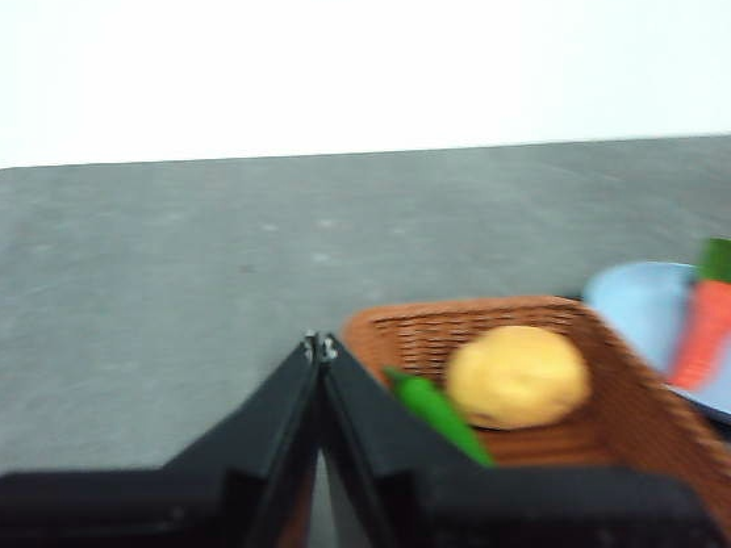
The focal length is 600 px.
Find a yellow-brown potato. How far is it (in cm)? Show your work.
Position in the image: (516, 377)
Edges: (446, 377), (589, 377)
Span in pixels = 589 - 446 = 143 px
Physical span: about 9.2 cm
Distance from the camera = focal length * physical span / span in pixels = 600 * 9.2 / 143 = 38.6 cm
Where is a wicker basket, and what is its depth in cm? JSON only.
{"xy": [635, 423], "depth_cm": 37.9}
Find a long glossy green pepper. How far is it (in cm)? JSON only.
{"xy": [413, 390], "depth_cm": 39.3}
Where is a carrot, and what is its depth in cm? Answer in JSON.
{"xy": [709, 325], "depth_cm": 50.4}
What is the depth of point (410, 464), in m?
0.08
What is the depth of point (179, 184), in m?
0.74
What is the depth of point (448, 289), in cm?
56.5
